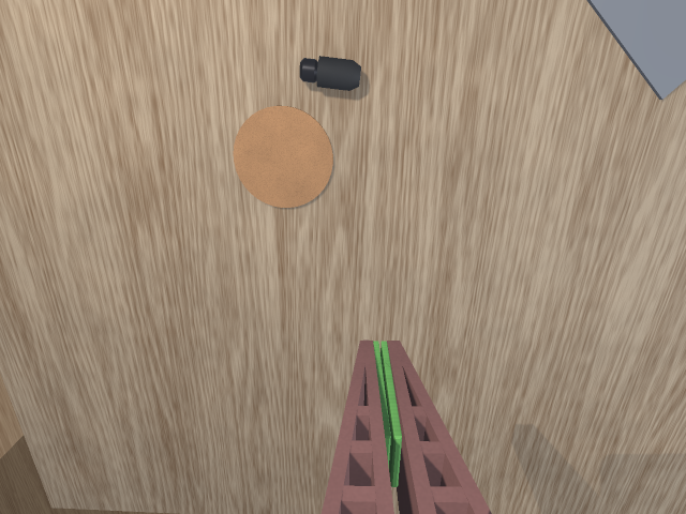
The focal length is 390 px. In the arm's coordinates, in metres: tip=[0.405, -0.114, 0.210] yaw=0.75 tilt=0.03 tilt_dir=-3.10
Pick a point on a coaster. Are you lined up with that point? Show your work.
Coaster: pixel (283, 156)
Where the gripper would land: (363, 185)
Error right in the picture ≈ -0.069 m
Error up in the picture ≈ 0.024 m
Picture right, in the arm's axes = (cos(yaw), sin(yaw)) = (cos(0.75), sin(0.75)) = (0.732, 0.682)
Picture up, in the arm's axes = (-sin(yaw), cos(yaw)) = (-0.682, 0.732)
Move = error right · picture right + error up · picture up = -0.069 · (0.732, 0.682) + 0.024 · (-0.682, 0.732) = (-0.067, -0.029) m
Target = tip + move = (0.405, -0.114) + (-0.067, -0.029) = (0.338, -0.143) m
Length of the move = √((-0.067)² + (-0.029)²) = 0.073 m
Lined up (within 0.02 m)? 0.073 ≥ 0.02, so no
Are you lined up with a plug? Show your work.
Plug: pixel (330, 73)
Where the gripper would land: (363, 185)
Error right in the picture ≈ -0.026 m
Error up in the picture ≈ 0.089 m
Picture right, in the arm's axes = (cos(yaw), sin(yaw)) = (cos(0.75), sin(0.75)) = (0.732, 0.682)
Picture up, in the arm's axes = (-sin(yaw), cos(yaw)) = (-0.682, 0.732)
Move = error right · picture right + error up · picture up = -0.026 · (0.732, 0.682) + 0.089 · (-0.682, 0.732) = (-0.080, 0.047) m
Target = tip + move = (0.405, -0.114) + (-0.080, 0.047) = (0.325, -0.067) m
Length of the move = √((-0.080)² + 0.047²) = 0.093 m
Lined up (within 0.02 m)? 0.093 ≥ 0.02, so no
